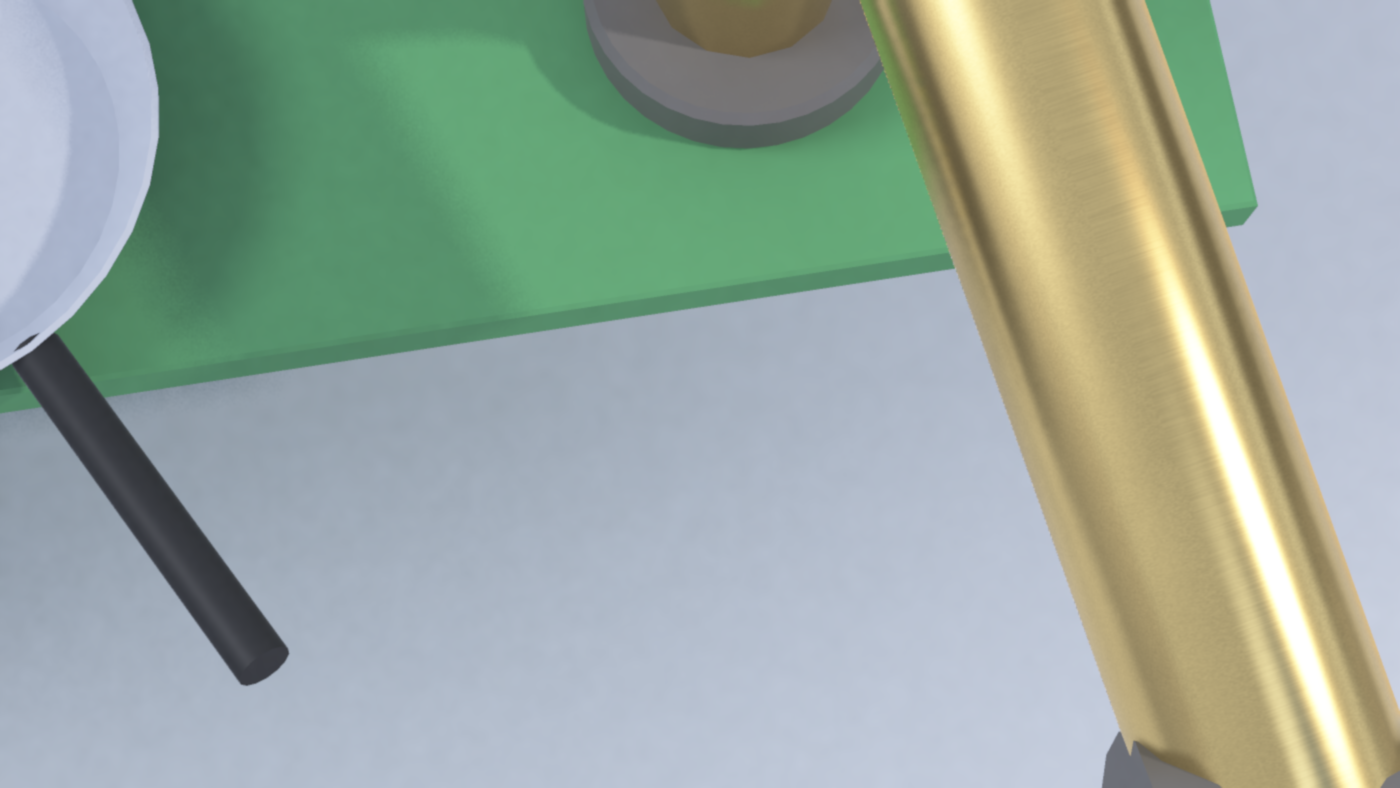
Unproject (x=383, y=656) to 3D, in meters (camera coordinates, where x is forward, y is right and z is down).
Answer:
(1.640, -0.245, 0.203)

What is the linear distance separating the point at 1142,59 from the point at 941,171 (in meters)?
0.067

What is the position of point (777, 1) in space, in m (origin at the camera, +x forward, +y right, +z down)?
(0.842, 0.031, -0.156)

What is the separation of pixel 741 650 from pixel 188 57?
835 millimetres

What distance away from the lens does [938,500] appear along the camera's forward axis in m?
1.672

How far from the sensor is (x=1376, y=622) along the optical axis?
1649mm

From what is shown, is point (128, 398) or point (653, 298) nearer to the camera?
point (653, 298)

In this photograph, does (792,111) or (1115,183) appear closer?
(1115,183)

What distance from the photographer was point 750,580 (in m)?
1.656

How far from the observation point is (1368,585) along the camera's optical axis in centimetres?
165.6

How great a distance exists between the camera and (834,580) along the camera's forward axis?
5.433ft

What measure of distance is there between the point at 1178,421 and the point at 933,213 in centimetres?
31.5

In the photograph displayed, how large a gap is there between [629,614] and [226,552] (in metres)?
0.320

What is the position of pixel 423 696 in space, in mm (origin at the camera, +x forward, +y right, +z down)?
(1633, -213, 233)

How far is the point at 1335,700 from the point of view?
61.1 cm

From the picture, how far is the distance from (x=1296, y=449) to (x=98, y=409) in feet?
1.525

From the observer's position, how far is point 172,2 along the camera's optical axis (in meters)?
0.933

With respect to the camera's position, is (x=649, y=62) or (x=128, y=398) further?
(x=128, y=398)

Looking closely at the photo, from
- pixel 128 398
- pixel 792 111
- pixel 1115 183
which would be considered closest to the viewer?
pixel 1115 183

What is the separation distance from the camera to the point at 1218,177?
0.915 meters

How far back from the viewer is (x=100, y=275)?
85.5 centimetres

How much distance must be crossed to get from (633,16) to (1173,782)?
42.3 cm

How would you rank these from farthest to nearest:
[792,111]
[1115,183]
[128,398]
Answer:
1. [128,398]
2. [792,111]
3. [1115,183]
